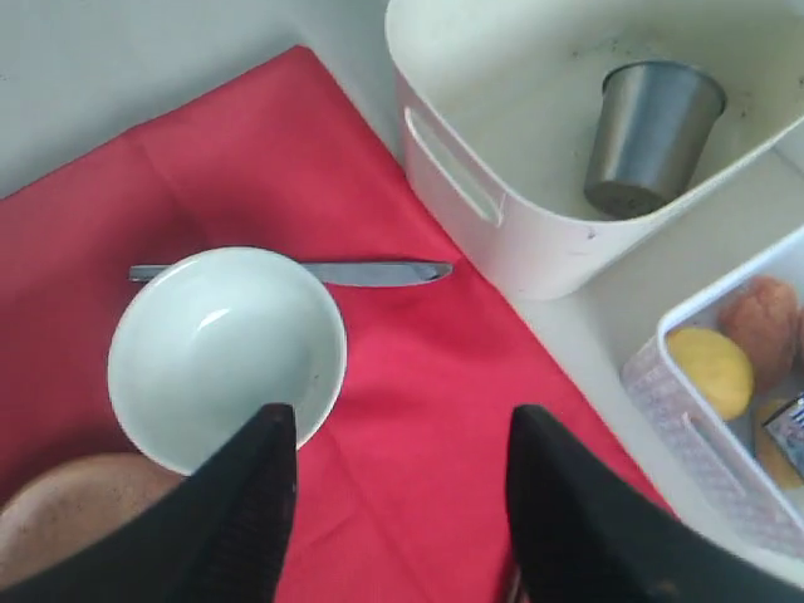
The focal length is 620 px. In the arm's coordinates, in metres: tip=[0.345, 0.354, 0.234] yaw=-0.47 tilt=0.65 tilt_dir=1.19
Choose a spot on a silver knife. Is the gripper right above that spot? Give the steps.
Silver knife: at (336, 273)
Going straight down, the gripper lands at: (420, 458)
Error right in the picture ≈ -0.056 m
Error up in the picture ≈ 0.115 m
Picture right, in the arm's axes = (cos(yaw), sin(yaw)) = (cos(-0.47), sin(-0.47)) = (0.892, -0.453)
Picture up, in the arm's axes = (-sin(yaw), cos(yaw)) = (0.453, 0.892)
Move = error right × picture right + error up × picture up = -0.056 × (0.892, -0.453) + 0.115 × (0.453, 0.892) = (0.002, 0.128) m
Target = tip + move = (0.345, 0.354) + (0.002, 0.128) = (0.347, 0.482) m
Distance to move = √(0.002² + 0.128²) = 0.128 m
Lined up (within 0.02 m)? 0.128 ≥ 0.02, so no
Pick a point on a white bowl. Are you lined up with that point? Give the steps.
White bowl: at (235, 332)
Going straight down, the gripper lands at: (420, 458)
Error right in the picture ≈ -0.115 m
Error up in the picture ≈ 0.074 m
Picture right, in the arm's axes = (cos(yaw), sin(yaw)) = (cos(-0.47), sin(-0.47)) = (0.892, -0.453)
Picture up, in the arm's axes = (-sin(yaw), cos(yaw)) = (0.453, 0.892)
Move = error right × picture right + error up × picture up = -0.115 × (0.892, -0.453) + 0.074 × (0.453, 0.892) = (-0.069, 0.118) m
Target = tip + move = (0.345, 0.354) + (-0.069, 0.118) = (0.276, 0.472) m
Distance to move = √((-0.069)² + 0.118²) = 0.137 m
Lined up (within 0.02 m)? 0.137 ≥ 0.02, so no
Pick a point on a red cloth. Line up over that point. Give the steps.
Red cloth: at (271, 163)
Going straight down, the gripper lands at: (420, 458)
Error right in the picture ≈ -0.103 m
Error up in the picture ≈ 0.194 m
Picture right, in the arm's axes = (cos(yaw), sin(yaw)) = (cos(-0.47), sin(-0.47)) = (0.892, -0.453)
Picture up, in the arm's axes = (-sin(yaw), cos(yaw)) = (0.453, 0.892)
Move = error right × picture right + error up × picture up = -0.103 × (0.892, -0.453) + 0.194 × (0.453, 0.892) = (-0.004, 0.220) m
Target = tip + move = (0.345, 0.354) + (-0.004, 0.220) = (0.341, 0.574) m
Distance to move = √((-0.004)² + 0.220²) = 0.220 m
Lined up before moving (within 0.02 m)? 0.220 ≥ 0.02, so no
